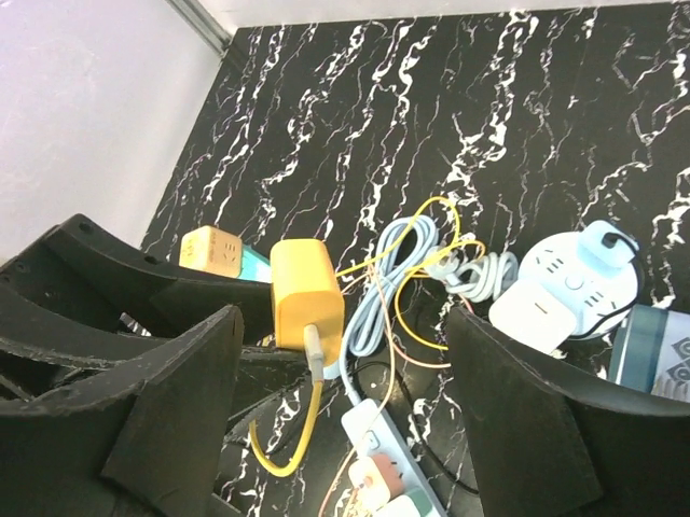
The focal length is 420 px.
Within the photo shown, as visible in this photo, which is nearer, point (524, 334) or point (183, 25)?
point (524, 334)

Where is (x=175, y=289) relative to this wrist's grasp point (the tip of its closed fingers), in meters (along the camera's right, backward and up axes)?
(-0.082, -0.052, 0.007)

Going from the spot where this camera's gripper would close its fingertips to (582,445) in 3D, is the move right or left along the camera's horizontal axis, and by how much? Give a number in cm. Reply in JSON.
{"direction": "right", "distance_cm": 3.7}

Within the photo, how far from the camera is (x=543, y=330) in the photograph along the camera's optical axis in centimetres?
37.4

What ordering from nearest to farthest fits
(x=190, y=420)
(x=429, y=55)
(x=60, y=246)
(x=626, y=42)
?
1. (x=190, y=420)
2. (x=60, y=246)
3. (x=626, y=42)
4. (x=429, y=55)

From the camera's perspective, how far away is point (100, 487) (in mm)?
67

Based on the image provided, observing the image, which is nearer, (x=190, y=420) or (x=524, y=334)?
(x=190, y=420)

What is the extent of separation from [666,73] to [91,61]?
76.7 centimetres

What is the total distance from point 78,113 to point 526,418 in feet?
2.514

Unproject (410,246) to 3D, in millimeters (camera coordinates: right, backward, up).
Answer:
(73, -505, 20)

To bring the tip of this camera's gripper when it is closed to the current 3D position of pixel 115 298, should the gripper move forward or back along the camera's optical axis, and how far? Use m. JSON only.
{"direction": "forward", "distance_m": 0.053}

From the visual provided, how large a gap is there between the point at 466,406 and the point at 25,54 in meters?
0.733

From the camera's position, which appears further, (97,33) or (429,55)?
(97,33)

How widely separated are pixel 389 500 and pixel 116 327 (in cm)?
28.4

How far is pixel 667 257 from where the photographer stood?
39.2cm

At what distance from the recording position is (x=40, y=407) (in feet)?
0.215

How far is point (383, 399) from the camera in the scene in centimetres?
46.5

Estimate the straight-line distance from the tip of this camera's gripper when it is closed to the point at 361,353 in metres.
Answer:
0.332

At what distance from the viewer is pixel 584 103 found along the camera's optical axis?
468mm

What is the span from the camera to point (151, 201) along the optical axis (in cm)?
74.0

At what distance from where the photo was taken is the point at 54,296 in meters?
0.177

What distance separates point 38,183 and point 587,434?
760 millimetres

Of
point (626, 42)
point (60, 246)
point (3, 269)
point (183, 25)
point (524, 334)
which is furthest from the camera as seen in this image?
point (183, 25)

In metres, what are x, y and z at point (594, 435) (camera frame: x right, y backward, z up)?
(0.035, -0.060, -0.025)

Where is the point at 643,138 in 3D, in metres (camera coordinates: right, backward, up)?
(0.304, -0.432, 0.129)

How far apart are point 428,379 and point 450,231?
170 mm

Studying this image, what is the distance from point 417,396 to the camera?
449 mm
